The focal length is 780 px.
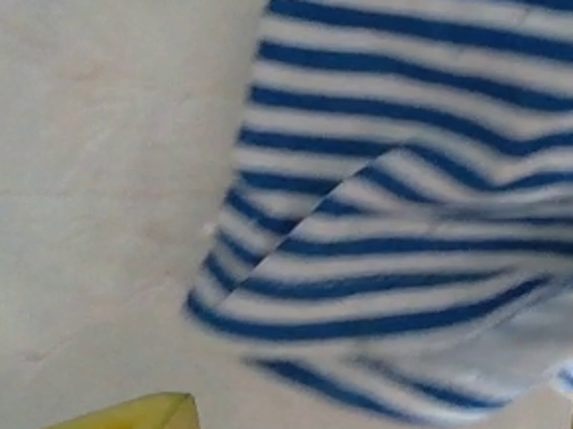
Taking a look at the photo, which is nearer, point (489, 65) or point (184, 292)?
point (489, 65)

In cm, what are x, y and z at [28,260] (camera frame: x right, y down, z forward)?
(-6.1, 1.1, 19.5)

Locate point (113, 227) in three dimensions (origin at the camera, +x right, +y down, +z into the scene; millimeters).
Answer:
(-40, 3, 188)

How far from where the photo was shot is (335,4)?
0.160 m

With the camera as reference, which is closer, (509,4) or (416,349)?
(509,4)

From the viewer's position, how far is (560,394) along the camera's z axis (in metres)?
0.181

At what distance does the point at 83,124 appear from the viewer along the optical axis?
180 millimetres

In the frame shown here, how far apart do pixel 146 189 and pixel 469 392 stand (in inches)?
3.48

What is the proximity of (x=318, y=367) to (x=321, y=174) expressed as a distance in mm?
46

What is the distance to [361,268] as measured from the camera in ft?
0.581

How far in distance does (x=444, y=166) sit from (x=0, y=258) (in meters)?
0.109

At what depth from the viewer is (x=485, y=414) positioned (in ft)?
0.599

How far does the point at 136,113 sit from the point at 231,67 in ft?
0.080

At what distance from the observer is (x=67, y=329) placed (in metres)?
0.200

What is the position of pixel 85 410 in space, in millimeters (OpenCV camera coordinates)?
(-50, 49, 207)

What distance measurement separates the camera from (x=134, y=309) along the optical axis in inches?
7.65

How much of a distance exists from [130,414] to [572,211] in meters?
0.112

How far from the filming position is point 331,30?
0.162 m

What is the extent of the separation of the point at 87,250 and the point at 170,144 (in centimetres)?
3.5

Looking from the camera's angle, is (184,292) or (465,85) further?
(184,292)

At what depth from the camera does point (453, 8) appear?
0.510 ft
